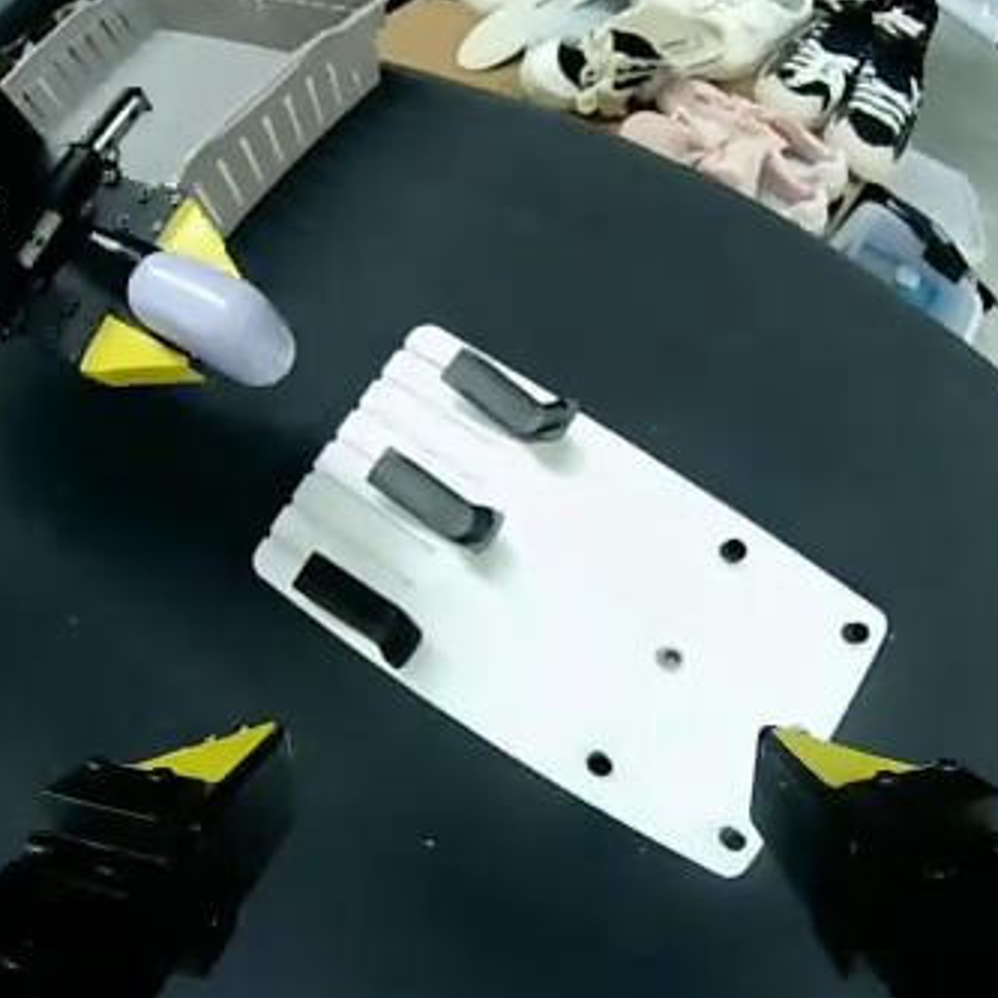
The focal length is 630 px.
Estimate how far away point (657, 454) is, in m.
0.322
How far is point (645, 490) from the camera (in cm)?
31.0
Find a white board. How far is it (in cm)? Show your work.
Pixel: (636, 627)
Opposite edges: (483, 738), (662, 464)
Size in pixels = sqrt((662 - 483)^2 + (738 - 464)^2) = 327 px
Real size: about 16.0 cm
Depth = focal length * real size / size in pixels = 630 * 16.0 / 327 = 30.8 cm
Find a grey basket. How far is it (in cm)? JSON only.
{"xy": [250, 64], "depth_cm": 39.8}
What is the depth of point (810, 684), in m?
0.288
